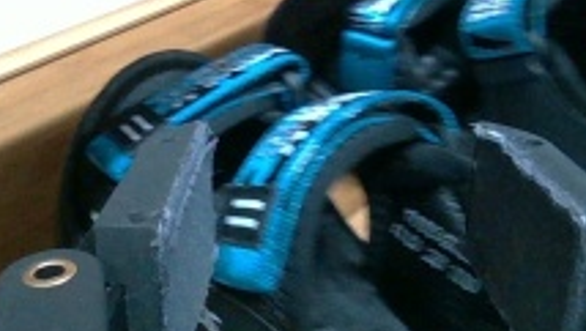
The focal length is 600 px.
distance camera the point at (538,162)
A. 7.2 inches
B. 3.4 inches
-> B
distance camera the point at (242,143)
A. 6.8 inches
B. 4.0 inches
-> A
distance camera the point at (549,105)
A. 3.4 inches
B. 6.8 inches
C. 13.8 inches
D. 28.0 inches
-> B
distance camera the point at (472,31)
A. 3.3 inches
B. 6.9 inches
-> B
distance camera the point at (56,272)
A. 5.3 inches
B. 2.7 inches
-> B
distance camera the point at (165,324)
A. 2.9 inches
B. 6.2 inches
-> A
